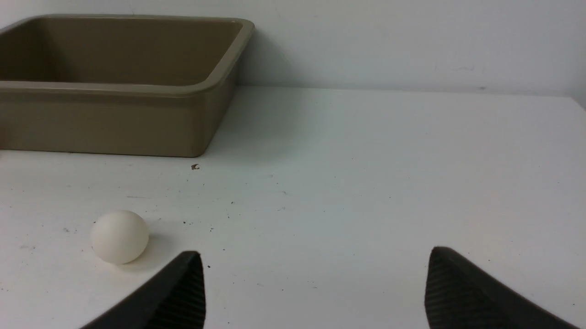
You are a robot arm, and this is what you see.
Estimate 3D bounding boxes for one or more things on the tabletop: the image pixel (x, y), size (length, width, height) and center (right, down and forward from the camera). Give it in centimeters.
white ball: [120, 236]; [3.6, 2.7, 4.0]; [-12.5, 6.0, 31.1] cm

